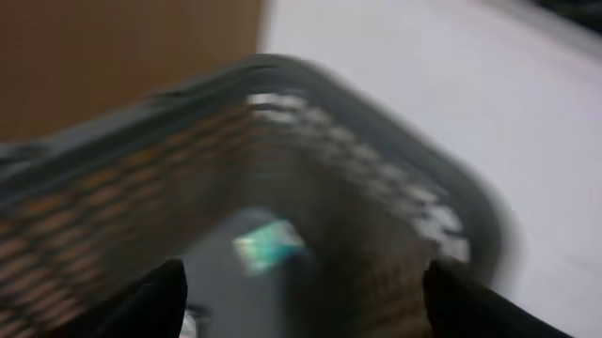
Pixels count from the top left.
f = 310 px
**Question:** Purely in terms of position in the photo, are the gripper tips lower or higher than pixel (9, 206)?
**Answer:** lower

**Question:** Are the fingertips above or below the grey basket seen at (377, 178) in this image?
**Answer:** below

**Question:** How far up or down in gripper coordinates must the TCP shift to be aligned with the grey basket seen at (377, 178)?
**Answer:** down by 8.8 cm

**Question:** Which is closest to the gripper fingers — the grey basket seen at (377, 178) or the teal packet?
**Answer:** grey basket

